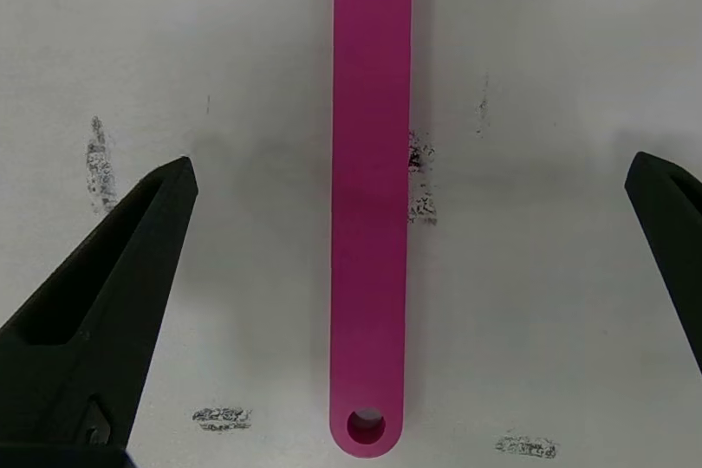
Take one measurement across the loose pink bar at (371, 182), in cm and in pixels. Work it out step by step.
True span ≈ 1.8 cm
Opposite edges: (332, 182), (407, 183)
Apparent span = sqrt((407 - 332)^2 + (183 - 182)^2) = 75 px
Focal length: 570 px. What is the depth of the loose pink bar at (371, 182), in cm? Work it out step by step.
Depth = focal length * true span / apparent span = 570 * 1.8 / 75 = 13.7 cm
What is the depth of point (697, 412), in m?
0.140
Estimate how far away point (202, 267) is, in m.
0.140
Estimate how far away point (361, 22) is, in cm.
13.0
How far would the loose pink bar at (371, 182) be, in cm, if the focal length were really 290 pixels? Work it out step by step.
Depth = focal length * true span / apparent span = 290 * 1.8 / 75 = 7.0 cm
